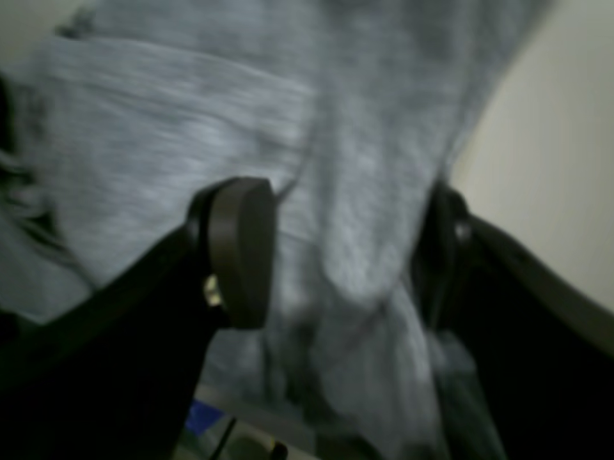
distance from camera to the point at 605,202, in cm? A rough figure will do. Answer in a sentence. Relative to the camera, the point at 605,202 sits at a depth of 9 centimetres.
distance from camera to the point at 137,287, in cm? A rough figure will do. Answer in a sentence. Relative to the camera, the point at 137,287 sits at a depth of 7 centimetres.
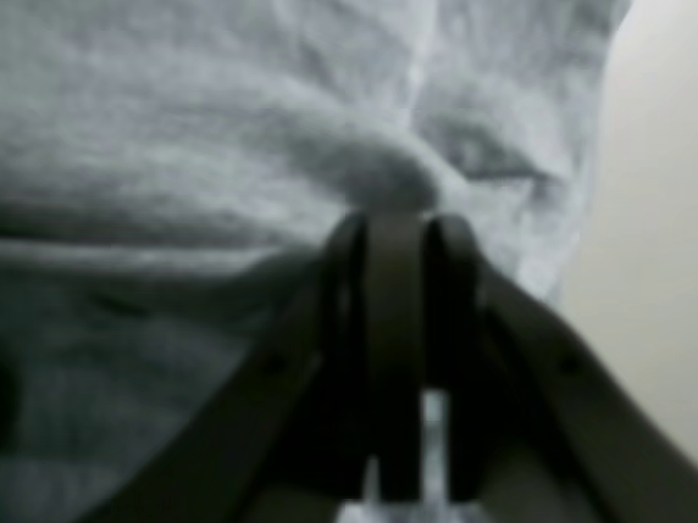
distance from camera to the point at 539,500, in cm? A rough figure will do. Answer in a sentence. Relative to the camera, the point at 539,500 sits at a depth of 7 centimetres.
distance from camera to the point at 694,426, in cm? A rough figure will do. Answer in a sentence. Relative to the camera, the point at 694,426 sits at a depth of 27 centimetres.
